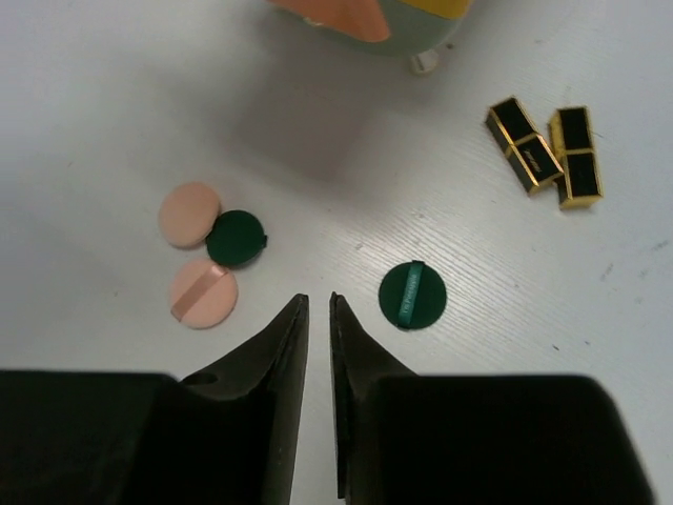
I'm curious how wide the dark green disc is. Reply in plain English.
Side to side, the width of the dark green disc is about 0.051 m.
Distance of the dark green disc from the lens? Reply in plain English.
The estimated depth of the dark green disc from the camera is 0.314 m.
